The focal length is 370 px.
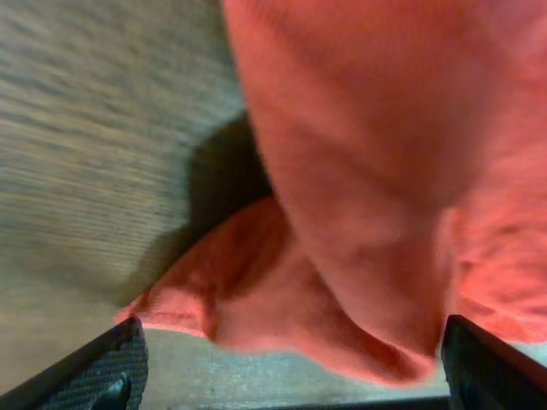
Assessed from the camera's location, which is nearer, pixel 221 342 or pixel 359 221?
pixel 359 221

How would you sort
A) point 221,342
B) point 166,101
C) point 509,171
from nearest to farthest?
point 166,101, point 509,171, point 221,342

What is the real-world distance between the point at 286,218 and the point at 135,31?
0.046 m

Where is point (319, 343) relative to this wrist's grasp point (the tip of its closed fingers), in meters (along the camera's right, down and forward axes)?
(0.007, 0.004, 0.006)

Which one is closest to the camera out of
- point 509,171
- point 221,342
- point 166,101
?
point 166,101

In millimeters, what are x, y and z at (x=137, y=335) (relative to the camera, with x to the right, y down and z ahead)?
(-33, 32, 93)

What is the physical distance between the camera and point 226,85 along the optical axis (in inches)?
2.41

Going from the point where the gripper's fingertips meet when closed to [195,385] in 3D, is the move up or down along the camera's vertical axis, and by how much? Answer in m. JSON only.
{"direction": "down", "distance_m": 0.038}

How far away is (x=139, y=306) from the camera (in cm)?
9.9

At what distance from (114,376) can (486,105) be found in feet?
0.315

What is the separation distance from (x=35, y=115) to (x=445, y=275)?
0.322 ft

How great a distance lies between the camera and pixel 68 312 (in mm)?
97

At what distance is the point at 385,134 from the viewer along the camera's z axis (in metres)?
0.069

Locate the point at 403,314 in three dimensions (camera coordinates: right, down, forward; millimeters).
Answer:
(33, 27, 90)

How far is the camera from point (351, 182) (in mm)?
74

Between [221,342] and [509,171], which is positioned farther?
[221,342]

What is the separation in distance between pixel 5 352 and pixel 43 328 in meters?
0.015

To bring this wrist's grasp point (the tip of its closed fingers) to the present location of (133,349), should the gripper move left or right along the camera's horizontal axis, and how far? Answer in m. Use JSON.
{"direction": "left", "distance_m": 0.039}

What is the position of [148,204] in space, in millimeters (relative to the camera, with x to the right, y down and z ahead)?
(-25, 0, 76)

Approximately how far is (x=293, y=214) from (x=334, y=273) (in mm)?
20

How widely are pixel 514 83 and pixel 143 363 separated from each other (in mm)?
107

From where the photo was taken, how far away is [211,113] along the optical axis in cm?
6.4

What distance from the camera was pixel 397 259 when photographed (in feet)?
0.283

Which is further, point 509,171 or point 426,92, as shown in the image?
point 509,171

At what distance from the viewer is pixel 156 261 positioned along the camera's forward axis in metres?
0.089

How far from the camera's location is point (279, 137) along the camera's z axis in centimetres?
6.6

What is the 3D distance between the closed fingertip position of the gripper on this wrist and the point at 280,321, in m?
0.005
